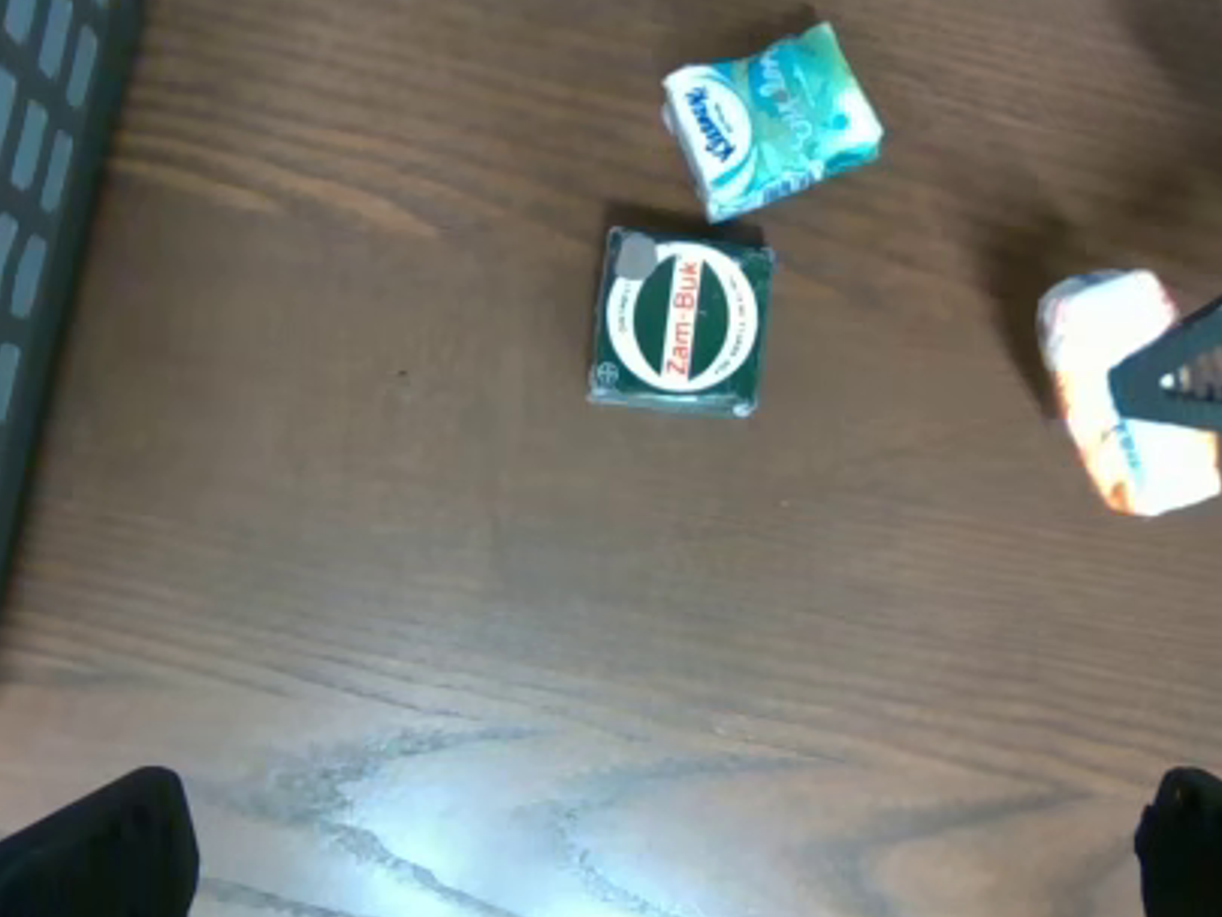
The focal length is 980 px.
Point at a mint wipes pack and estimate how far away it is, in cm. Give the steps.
Position in the image: (767, 116)
Opposite edges: (686, 153), (859, 81)
Apparent size = sqrt((859 - 686)^2 + (153 - 81)^2) = 187 px
Physical size ≈ 7.0 cm
Distance = focal length * physical size / apparent size = 980 * 7.0 / 187 = 36.7 cm
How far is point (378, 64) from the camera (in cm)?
38.1
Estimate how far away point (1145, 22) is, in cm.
41.3
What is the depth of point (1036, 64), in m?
0.41
